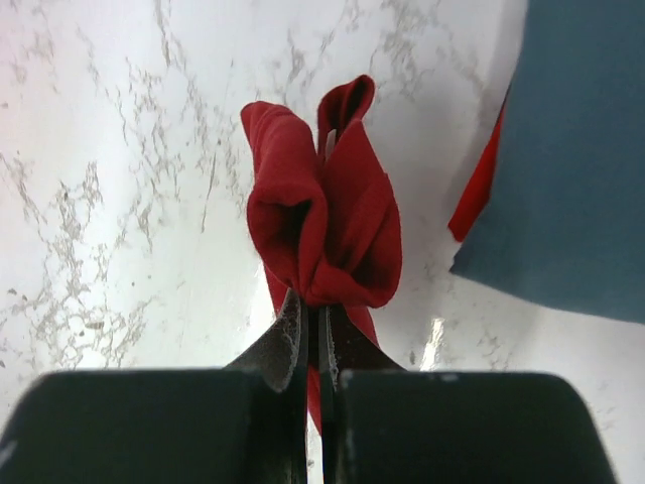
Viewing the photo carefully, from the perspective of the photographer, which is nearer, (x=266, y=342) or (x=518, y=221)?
(x=266, y=342)

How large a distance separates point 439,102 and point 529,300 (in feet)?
0.653

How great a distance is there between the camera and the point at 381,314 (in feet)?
1.234

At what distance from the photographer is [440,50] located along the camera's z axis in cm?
36.3

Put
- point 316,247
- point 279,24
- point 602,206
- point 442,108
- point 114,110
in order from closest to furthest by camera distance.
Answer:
point 316,247 → point 602,206 → point 442,108 → point 279,24 → point 114,110

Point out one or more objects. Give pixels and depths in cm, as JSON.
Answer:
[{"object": "flat grey-blue folded shirt", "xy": [574, 171], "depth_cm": 24.4}, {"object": "dark red t-shirt", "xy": [323, 217], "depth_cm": 12.2}]

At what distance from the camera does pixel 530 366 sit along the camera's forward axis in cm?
34.6

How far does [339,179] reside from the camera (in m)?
0.132

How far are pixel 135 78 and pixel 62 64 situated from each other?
0.103 m

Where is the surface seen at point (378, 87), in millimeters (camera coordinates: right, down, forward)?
(55, -149, 376)

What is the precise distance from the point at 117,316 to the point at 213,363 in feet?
0.419

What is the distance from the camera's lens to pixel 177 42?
0.426 m

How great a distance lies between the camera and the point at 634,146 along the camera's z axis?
235mm

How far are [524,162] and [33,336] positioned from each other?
552 millimetres

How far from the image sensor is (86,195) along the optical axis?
1.488 feet

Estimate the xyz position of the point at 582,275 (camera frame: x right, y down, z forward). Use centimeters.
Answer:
(16.3, 2.0, 24.3)

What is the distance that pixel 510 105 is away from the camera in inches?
10.41

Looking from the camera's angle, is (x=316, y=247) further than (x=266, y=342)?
Yes
